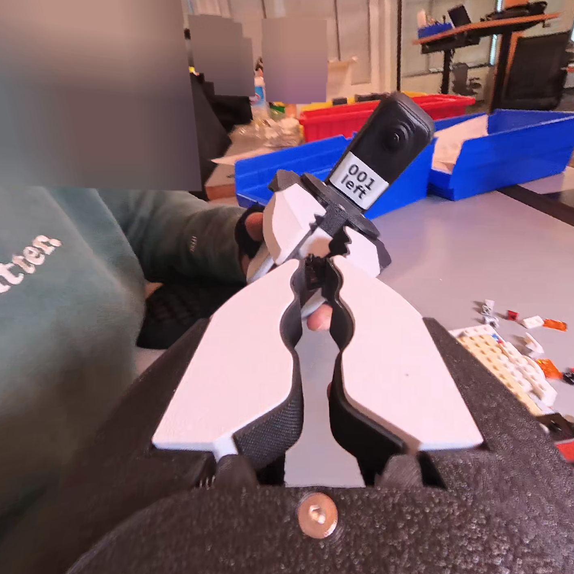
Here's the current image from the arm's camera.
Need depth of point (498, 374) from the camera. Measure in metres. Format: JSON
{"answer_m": 0.214}
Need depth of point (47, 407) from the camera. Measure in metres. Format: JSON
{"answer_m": 0.199}
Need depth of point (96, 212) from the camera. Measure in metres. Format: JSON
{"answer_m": 0.299}
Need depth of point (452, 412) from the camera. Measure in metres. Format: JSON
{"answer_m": 0.066}
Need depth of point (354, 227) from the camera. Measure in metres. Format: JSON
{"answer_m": 0.224}
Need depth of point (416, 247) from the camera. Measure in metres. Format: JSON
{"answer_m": 0.427}
